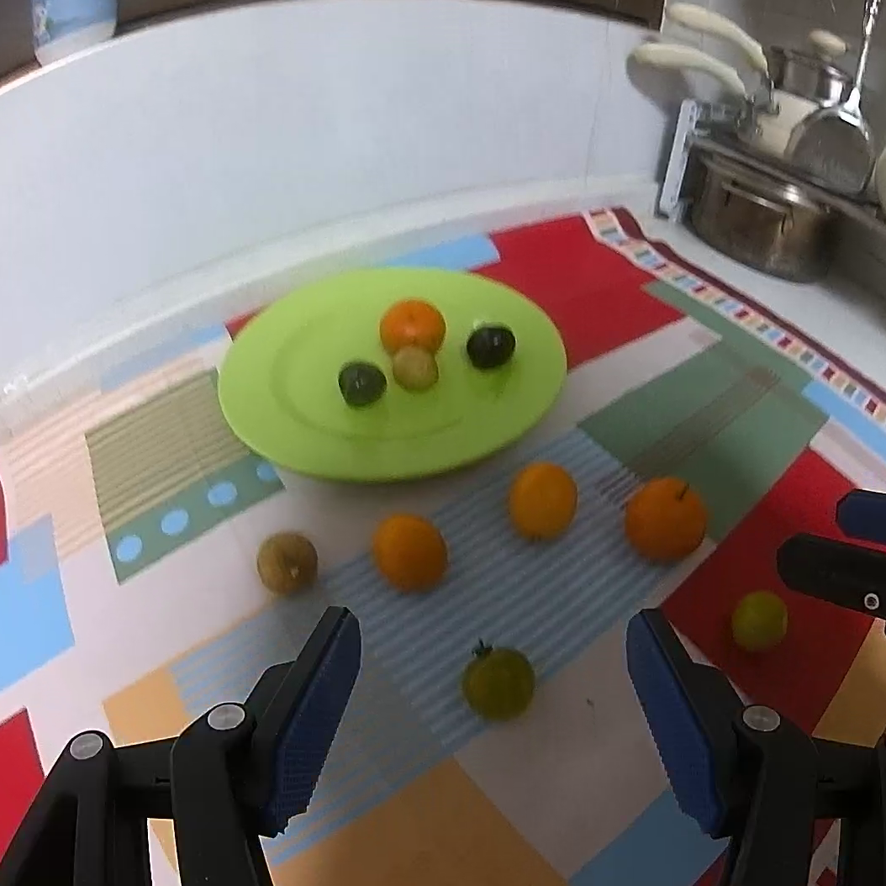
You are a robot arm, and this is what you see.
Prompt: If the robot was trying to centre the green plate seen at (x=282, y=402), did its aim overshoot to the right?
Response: yes

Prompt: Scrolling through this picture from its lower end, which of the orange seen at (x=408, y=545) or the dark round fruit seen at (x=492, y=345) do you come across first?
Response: the orange

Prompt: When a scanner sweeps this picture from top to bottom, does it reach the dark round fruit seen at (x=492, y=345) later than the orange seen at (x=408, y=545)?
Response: no

